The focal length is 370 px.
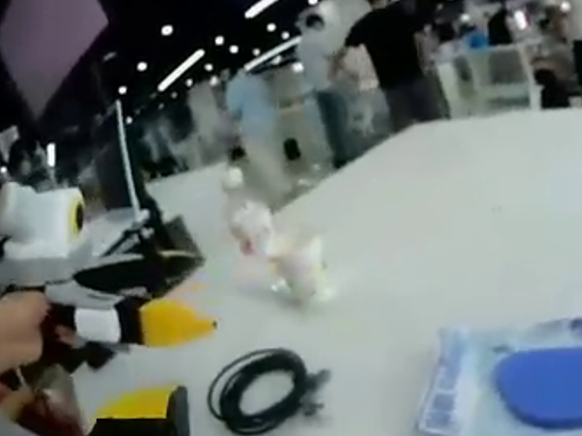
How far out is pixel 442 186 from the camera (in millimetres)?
614

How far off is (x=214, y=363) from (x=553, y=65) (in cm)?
266.2

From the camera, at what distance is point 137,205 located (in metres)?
0.747

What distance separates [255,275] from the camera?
23.86 inches

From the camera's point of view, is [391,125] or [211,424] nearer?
[211,424]

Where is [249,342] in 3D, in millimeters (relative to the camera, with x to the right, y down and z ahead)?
(-56, 149, 439)

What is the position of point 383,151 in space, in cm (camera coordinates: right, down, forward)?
(25.3, -18.8, 100.8)

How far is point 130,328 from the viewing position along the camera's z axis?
0.221 meters

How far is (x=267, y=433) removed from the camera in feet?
0.963

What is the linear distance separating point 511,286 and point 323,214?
0.443 m

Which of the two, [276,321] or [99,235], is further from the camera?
[99,235]

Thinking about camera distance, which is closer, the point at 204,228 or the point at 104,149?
the point at 104,149

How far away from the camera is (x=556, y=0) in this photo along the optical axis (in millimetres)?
1620

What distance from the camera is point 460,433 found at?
0.198 metres

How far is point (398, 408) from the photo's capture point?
257 millimetres

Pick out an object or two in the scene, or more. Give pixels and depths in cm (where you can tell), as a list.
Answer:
- cable (265,389)
- pouch (561,387): 18.3 cm

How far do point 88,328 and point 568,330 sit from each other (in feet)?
1.170

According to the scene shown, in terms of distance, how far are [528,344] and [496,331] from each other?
3.1 centimetres
